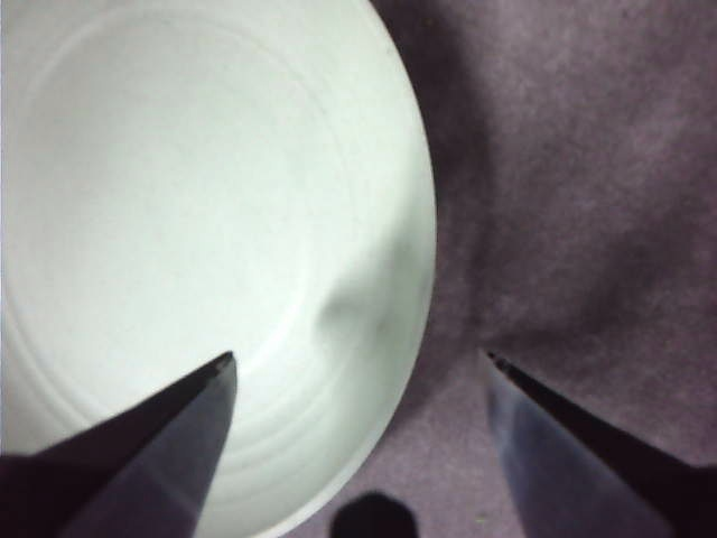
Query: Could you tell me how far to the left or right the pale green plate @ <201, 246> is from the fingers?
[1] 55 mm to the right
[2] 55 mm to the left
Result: [2]
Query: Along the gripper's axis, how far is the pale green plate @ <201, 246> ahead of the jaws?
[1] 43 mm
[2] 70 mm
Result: [1]
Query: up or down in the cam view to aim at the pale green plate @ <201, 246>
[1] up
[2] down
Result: [1]
